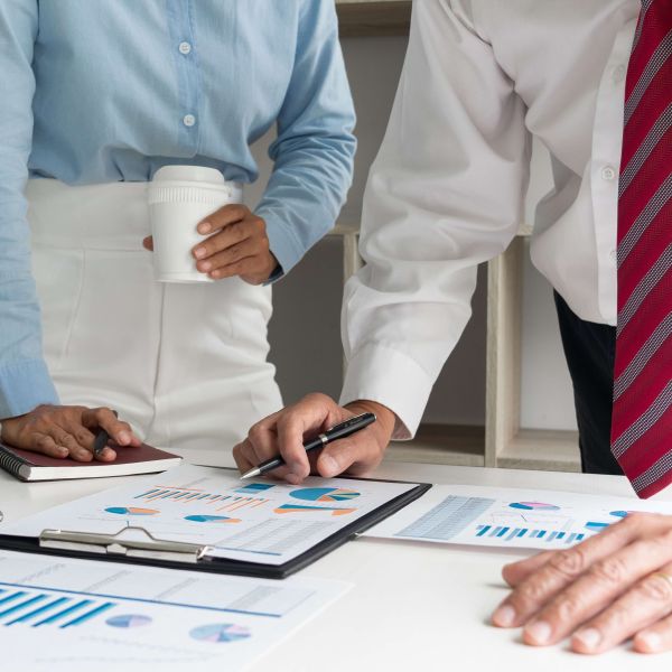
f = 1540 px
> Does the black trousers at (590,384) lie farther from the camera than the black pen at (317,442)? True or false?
true
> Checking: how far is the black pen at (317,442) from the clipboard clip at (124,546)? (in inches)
12.1 in
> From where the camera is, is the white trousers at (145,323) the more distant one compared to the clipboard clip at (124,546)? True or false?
true
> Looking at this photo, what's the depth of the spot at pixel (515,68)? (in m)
1.733 m
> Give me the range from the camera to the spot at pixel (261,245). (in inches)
79.6 in
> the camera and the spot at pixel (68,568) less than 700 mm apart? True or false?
false
